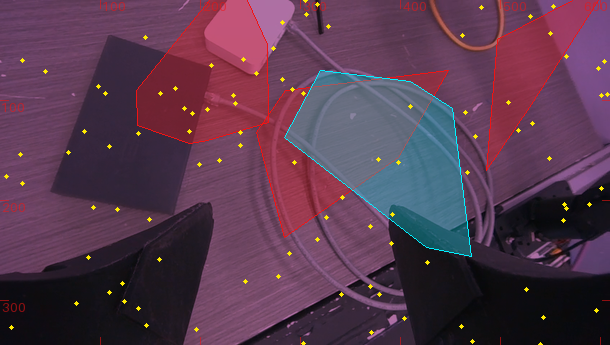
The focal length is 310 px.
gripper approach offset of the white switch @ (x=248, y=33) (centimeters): 26.3
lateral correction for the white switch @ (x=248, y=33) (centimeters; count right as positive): -6.1
